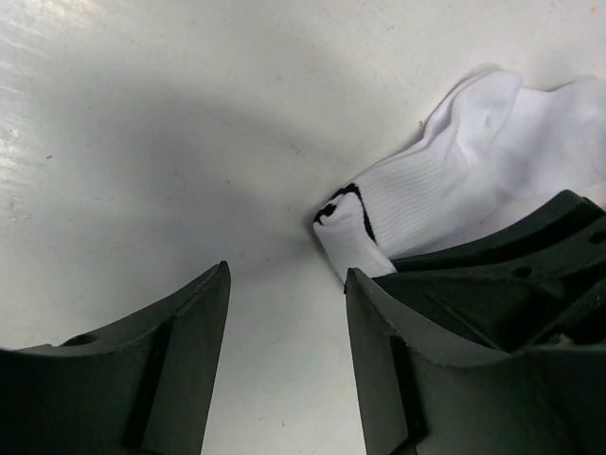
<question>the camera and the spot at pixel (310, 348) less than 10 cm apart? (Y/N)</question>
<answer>N</answer>
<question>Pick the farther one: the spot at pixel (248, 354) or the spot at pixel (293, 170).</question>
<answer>Of the spot at pixel (248, 354) and the spot at pixel (293, 170), the more remote from the camera is the spot at pixel (248, 354).</answer>
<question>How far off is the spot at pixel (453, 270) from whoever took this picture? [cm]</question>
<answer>The camera is separated from the spot at pixel (453, 270) by 18.8 cm.</answer>
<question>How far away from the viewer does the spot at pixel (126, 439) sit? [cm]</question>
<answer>The camera is separated from the spot at pixel (126, 439) by 6.9 cm.</answer>
